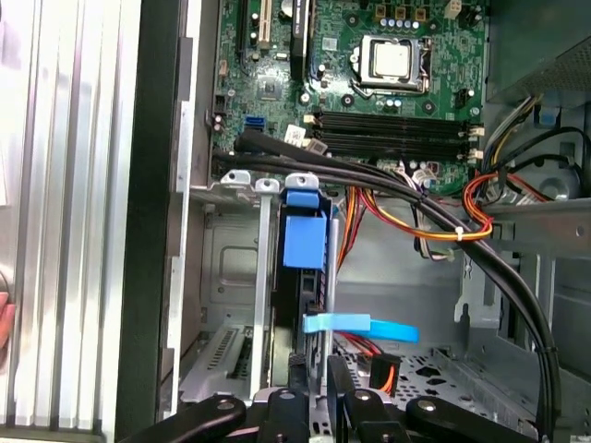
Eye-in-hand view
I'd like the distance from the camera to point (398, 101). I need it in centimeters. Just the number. 32.8
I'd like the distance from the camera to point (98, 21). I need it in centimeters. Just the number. 34.2
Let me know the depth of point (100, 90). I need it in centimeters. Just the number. 34.2
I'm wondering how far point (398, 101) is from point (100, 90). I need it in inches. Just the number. 11.0
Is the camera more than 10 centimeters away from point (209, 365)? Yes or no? Yes.
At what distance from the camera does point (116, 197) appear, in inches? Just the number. 13.5
